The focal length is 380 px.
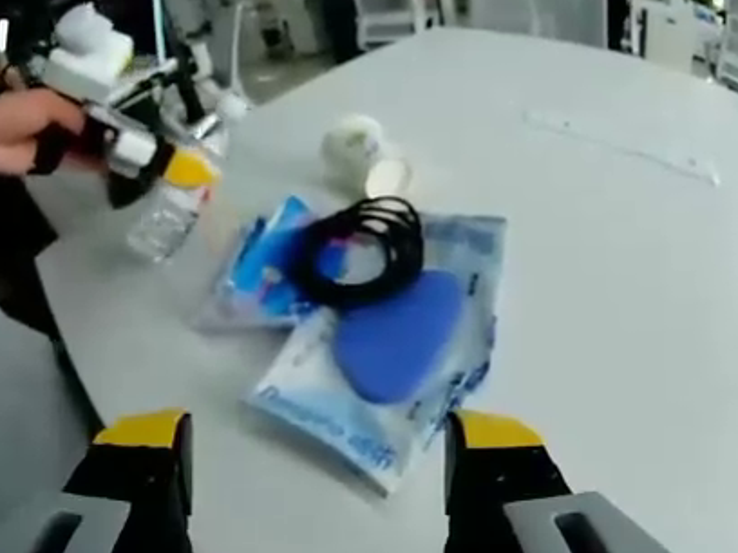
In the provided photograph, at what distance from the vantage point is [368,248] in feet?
1.051

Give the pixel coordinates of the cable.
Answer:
(366, 252)

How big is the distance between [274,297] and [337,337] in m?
0.057

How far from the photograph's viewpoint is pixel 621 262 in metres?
0.276

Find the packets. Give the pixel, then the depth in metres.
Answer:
(389,337), 0.251 metres

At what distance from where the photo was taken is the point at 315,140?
0.496m

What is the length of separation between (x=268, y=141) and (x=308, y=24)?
12.618 ft

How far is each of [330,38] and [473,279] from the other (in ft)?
12.197

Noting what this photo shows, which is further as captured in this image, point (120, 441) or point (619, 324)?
point (619, 324)

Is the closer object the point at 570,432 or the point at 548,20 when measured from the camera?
the point at 570,432

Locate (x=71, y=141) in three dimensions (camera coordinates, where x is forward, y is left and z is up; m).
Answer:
(0.235, 0.247, 0.111)

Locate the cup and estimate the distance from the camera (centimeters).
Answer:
[351, 150], 35.4 centimeters

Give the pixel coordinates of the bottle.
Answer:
[165,212]

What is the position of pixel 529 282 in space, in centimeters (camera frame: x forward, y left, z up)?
(27.8, -12.4, -0.7)

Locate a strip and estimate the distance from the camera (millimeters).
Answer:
(621, 141), 405 millimeters

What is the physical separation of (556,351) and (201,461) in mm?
240

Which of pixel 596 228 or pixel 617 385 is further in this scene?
pixel 596 228

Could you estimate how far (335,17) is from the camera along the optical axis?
2.736 metres

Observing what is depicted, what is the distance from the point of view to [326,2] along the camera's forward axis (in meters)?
2.742

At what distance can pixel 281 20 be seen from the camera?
3.616 meters

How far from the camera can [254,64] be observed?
3.868m

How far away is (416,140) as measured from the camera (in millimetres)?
457
